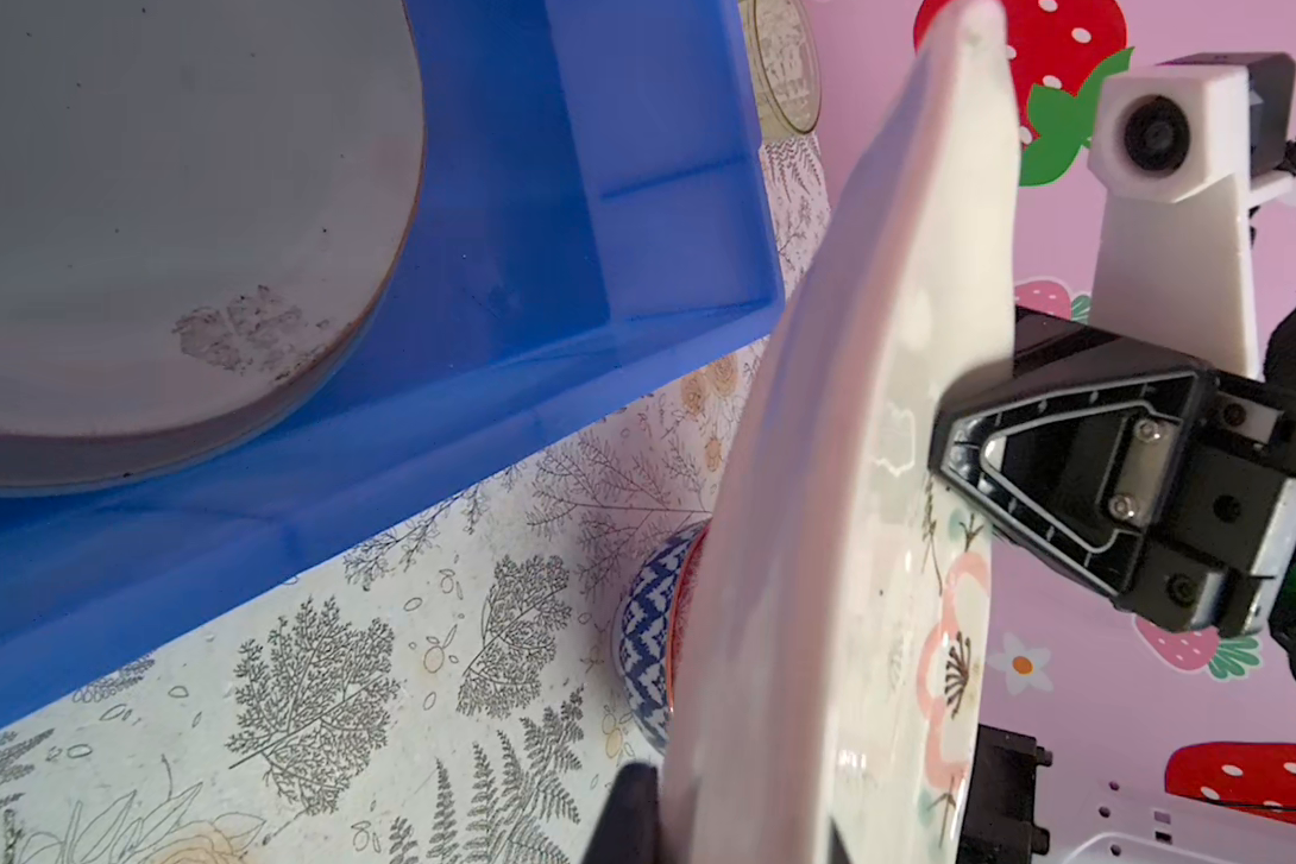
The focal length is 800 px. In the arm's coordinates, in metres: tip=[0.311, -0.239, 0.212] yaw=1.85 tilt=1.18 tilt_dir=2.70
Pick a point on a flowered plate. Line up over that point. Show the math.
Flowered plate: at (17, 117)
Spot straight below the gripper: (5, 717)
Offset right in the image ≈ -0.036 m
Offset up in the image ≈ 0.126 m
Image right, in the arm's axes = (cos(yaw), sin(yaw)) = (cos(1.85), sin(1.85)) = (-0.276, 0.961)
Image up, in the arm's axes = (-sin(yaw), cos(yaw)) = (-0.961, -0.276)
Move = offset right * image right + offset up * image up = -0.036 * (-0.276, 0.961) + 0.126 * (-0.961, -0.276) = (-0.111, -0.069) m
New position = tip + move = (0.311, -0.239) + (-0.111, -0.069) = (0.200, -0.308) m
Length of the move = sqrt((-0.111)^2 + (-0.069)^2) = 0.131 m
Lined up before moving (within 0.02 m)? 0.131 >= 0.02, so no
